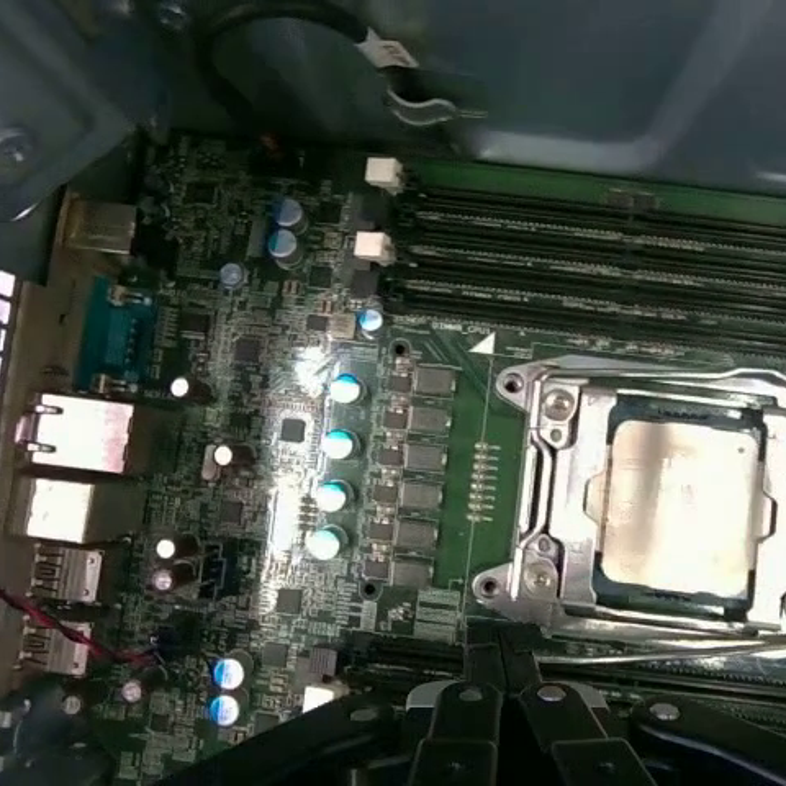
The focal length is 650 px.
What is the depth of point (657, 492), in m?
0.173
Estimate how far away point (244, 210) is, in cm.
18.9
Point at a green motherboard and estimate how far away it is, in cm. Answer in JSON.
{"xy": [252, 318], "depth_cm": 18.6}
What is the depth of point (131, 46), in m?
0.132
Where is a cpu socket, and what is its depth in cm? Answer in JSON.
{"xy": [675, 511], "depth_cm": 17.3}
